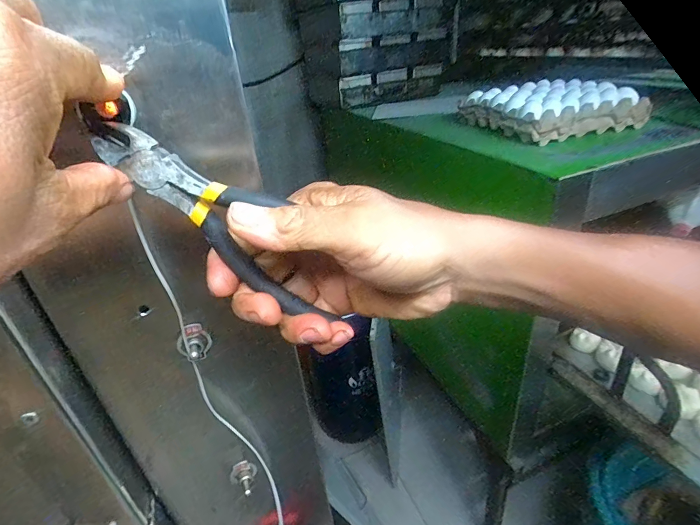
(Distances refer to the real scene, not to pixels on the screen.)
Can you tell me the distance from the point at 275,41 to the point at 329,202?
147.7 centimetres

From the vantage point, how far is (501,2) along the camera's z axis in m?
1.151

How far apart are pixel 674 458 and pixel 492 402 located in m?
0.380

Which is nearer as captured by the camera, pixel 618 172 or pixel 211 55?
pixel 211 55

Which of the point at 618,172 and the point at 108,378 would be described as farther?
the point at 618,172

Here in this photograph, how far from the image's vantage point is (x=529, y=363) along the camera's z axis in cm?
86.5

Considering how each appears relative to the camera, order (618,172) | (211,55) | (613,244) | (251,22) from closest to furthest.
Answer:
(211,55), (613,244), (618,172), (251,22)

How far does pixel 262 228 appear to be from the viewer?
17.5cm

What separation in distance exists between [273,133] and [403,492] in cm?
151.7

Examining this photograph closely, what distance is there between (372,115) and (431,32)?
1.104ft

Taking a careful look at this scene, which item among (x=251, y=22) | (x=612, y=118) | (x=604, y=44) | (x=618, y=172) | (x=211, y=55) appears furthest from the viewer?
(x=251, y=22)

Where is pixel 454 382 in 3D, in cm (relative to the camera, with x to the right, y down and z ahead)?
(28.0, 32.2, 104.6)

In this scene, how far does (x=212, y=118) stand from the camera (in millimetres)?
206

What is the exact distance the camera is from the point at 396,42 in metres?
1.220

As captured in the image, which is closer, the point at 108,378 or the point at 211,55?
the point at 211,55

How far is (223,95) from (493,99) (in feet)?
2.556

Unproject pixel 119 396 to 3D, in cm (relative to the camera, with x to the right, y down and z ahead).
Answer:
(-15.2, 8.9, 25.7)

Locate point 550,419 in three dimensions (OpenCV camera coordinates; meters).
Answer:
(0.468, 0.366, 0.909)

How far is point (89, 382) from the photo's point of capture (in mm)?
243

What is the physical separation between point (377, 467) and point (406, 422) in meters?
0.215

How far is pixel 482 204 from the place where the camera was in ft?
2.981

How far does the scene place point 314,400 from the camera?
4.911 feet

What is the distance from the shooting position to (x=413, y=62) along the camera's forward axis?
126.9 centimetres
